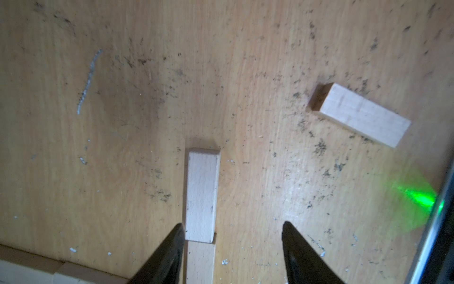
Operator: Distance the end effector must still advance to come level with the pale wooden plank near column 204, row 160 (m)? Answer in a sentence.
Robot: Along the tool axis, the pale wooden plank near column 204, row 160 sits beyond the tool tip by 0.062 meters.
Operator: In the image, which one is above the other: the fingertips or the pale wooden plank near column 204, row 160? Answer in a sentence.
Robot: In the image, the pale wooden plank near column 204, row 160 is above the fingertips.
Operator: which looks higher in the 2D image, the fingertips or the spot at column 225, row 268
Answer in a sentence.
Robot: In the 2D image, the fingertips appear higher than the spot at column 225, row 268.
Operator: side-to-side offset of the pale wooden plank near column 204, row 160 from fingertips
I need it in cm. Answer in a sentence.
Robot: Measured left/right from the fingertips, the pale wooden plank near column 204, row 160 sits 2.5 centimeters left.
